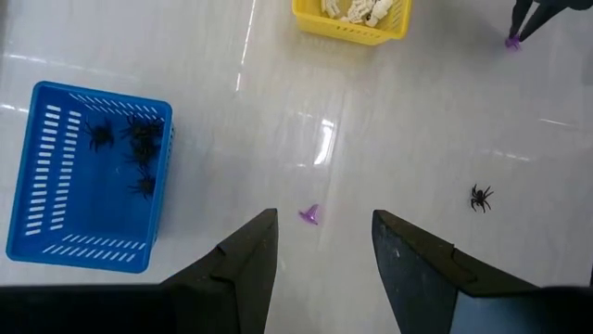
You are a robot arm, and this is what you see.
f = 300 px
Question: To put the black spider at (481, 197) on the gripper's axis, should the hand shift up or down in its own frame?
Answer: down

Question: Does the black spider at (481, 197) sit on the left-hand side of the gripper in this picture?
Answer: no

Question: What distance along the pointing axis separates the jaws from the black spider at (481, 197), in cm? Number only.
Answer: 23.2

